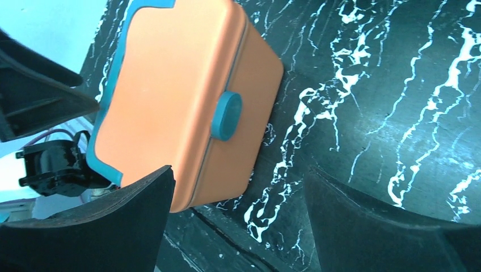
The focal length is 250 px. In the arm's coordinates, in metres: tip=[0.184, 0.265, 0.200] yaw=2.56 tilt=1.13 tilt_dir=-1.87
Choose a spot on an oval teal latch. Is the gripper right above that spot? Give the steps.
Oval teal latch: pixel (227, 111)
Going straight down, the gripper lands at: (313, 176)
Offset right in the image ≈ -0.043 m
Offset up in the image ≈ 0.057 m
Image right, in the arm's axes = (cos(yaw), sin(yaw)) = (cos(2.56), sin(2.56)) = (-0.836, 0.549)
Image up, in the arm's axes = (-sin(yaw), cos(yaw)) = (-0.549, -0.836)
Move = offset right × image right + offset up × image up = -0.043 × (-0.836, 0.549) + 0.057 × (-0.549, -0.836) = (0.005, -0.071) m
Target = tip + move = (0.184, 0.265) + (0.005, -0.071) = (0.189, 0.194) m
Length of the move = √(0.005² + (-0.071)²) = 0.071 m
Lined up (within 0.02 m)? 0.071 ≥ 0.02, so no
